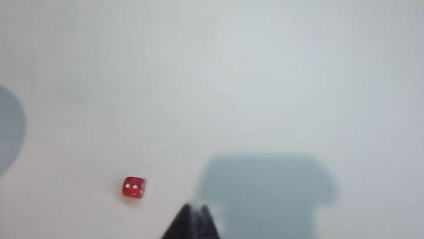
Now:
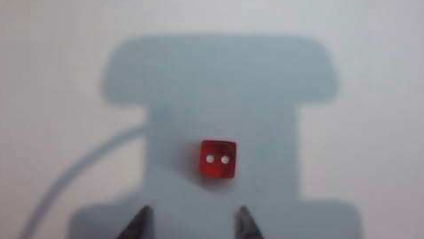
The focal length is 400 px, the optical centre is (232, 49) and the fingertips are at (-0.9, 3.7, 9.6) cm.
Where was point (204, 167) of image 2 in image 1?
[124, 190]
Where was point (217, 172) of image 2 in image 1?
[131, 193]
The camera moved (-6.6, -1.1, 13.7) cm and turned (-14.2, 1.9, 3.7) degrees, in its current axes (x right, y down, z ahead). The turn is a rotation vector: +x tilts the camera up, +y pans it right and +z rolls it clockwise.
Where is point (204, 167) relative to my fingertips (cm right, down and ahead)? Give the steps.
Match in image 1: (124, 190)
Lens distortion: small
Without the rotation = (124, 190) rotated by (14.2, -1.9, -3.7) degrees = (122, 93)
Disparity in x = 122 − 204 = -82 px
Pixels from centre = 122 − 232 = -110 px
Depth = (focal length × move right − pixels from centre × move ahead) / disparity = (400 × (-6.6) − (-110) × 13.7) / (-82) = (-2640 − (-1507)) / (-82) = -1133 / (-82) = 13.8 cm
Right of the camera = (x − centre x) × depth / focal length = (204 − 232) × 13.8 / 400 = -1.0 cm
Down from the camera = (y − centre y) × depth / focal length = (167 − 49) × 13.8 / 400 = 4.1 cm
From the fingertips = (right, down, depth) − fingertips = (-1.0, 4.1, 13.8) − (-0.9, 3.7, 9.6) = (-0.1, 0.4, 4.2) cm
If I closed now, would that point be between the fingertips? no
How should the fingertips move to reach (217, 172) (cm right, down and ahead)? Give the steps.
Match in image 1: (131, 193)
Lens distortion: small
Without the rotation = (131, 193) rotated by (14.2, -1.9, -3.7) degrees = (129, 95)
Disparity in x = 129 − 217 = -88 px
Pixels from centre = 129 − 232 = -103 px
Depth = (focal length × move right − pixels from centre × move ahead) / disparity = (400 × (-6.6) − (-103) × 13.7) / (-88) = (-2640 − (-1411.1)) / (-88) = -1228.9 / (-88) = 14.0 cm
Right of the camera = (x − centre x) × depth / focal length = (217 − 232) × 14.0 / 400 = -0.5 cm
Down from the camera = (y − centre y) × depth / focal length = (172 − 49) × 14.0 / 400 = 4.3 cm
From the fingertips = (right, down, depth) − fingertips = (-0.5, 4.3, 14.0) − (-0.9, 3.7, 9.6) = (0.4, 0.6, 4.4) cm
If I closed now, would that point be between the fingertips? no
